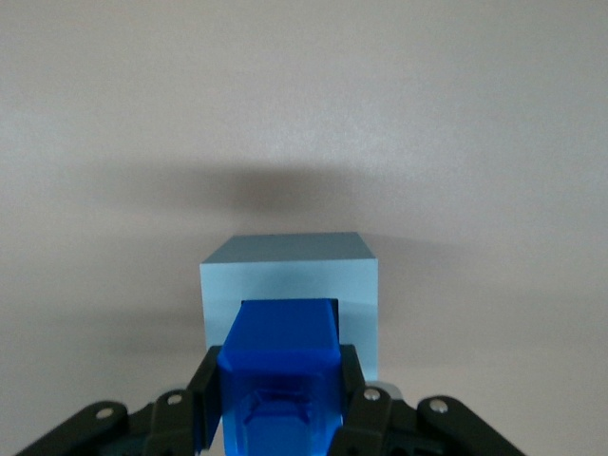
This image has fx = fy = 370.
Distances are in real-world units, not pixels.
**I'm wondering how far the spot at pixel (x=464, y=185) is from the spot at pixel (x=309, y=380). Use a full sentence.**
The spot at pixel (x=464, y=185) lies at a distance from the spot at pixel (x=309, y=380) of about 187 millimeters.

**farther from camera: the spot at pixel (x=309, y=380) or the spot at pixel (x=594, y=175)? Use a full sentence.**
Of the spot at pixel (x=309, y=380) and the spot at pixel (x=594, y=175), the one farther from the camera is the spot at pixel (x=594, y=175).

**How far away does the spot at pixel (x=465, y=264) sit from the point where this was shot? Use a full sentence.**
Seen from the camera, the spot at pixel (x=465, y=264) lies at a depth of 266 millimeters.

